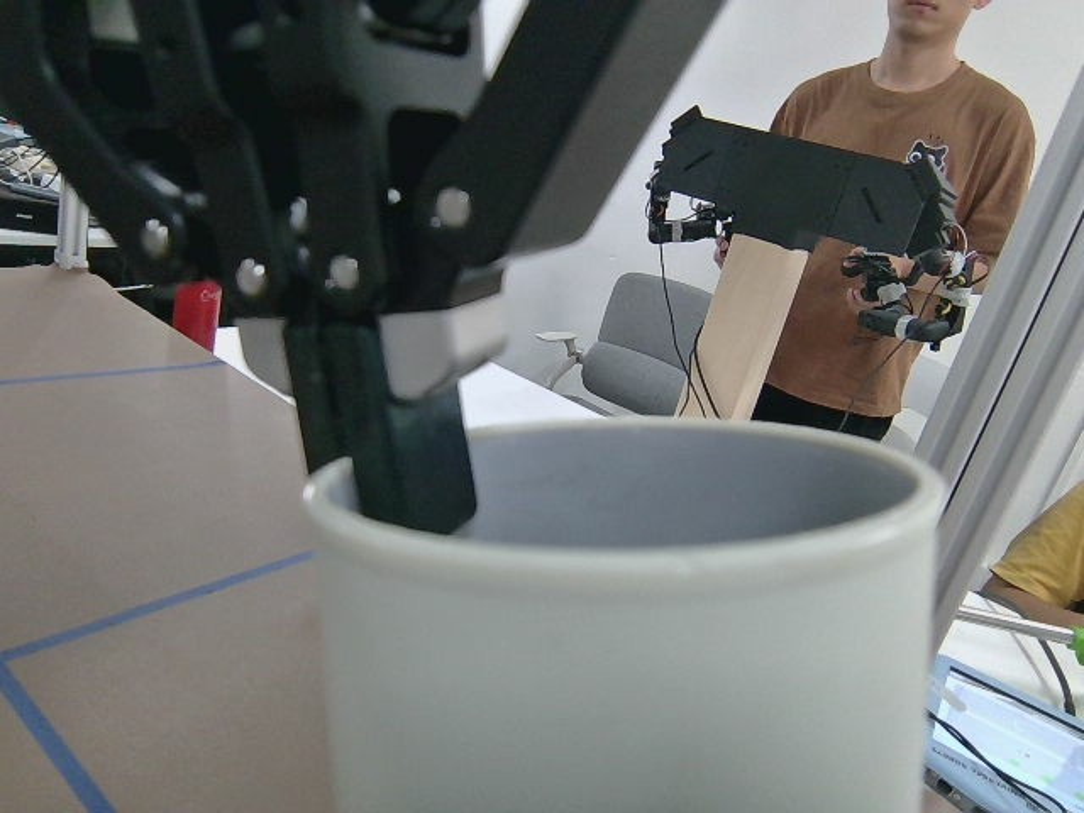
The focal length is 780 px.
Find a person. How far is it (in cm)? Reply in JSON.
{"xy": [864, 105], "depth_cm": 155.9}
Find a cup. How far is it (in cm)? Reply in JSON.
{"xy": [627, 644], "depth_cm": 8.1}
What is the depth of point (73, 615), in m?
0.514
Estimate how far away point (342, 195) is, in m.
0.106
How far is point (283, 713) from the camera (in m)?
0.480
